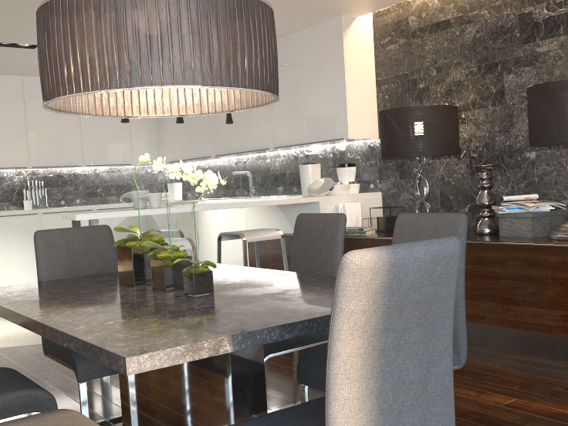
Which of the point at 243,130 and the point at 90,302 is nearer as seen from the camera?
the point at 90,302

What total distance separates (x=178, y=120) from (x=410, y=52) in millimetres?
1973

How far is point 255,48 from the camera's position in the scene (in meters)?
2.17

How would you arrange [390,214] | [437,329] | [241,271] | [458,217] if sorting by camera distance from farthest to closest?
1. [390,214]
2. [241,271]
3. [458,217]
4. [437,329]

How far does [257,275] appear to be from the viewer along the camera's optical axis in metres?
2.69

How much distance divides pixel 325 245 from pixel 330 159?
339cm

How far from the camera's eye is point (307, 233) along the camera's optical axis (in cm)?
326

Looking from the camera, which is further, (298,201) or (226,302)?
(298,201)

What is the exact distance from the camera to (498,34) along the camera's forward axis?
4846mm

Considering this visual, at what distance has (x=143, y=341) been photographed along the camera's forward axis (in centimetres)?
161

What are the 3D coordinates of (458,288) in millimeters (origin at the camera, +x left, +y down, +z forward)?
(-651, 280, 2495)

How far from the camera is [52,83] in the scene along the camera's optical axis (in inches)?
84.1

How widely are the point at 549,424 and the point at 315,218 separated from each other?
54.9 inches

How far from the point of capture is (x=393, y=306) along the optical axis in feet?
4.83

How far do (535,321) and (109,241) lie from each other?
8.10 ft

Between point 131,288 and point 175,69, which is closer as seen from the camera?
point 175,69

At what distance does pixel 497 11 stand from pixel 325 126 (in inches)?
69.7

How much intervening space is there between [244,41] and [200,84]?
22 cm

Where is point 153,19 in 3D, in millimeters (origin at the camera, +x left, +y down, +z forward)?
(378, -561, 1998)

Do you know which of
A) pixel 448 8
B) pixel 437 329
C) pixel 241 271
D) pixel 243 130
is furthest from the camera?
pixel 243 130

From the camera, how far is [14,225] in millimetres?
7463

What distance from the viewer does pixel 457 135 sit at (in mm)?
4947

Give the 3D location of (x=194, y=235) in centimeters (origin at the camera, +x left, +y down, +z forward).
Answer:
(96, 25, 735)
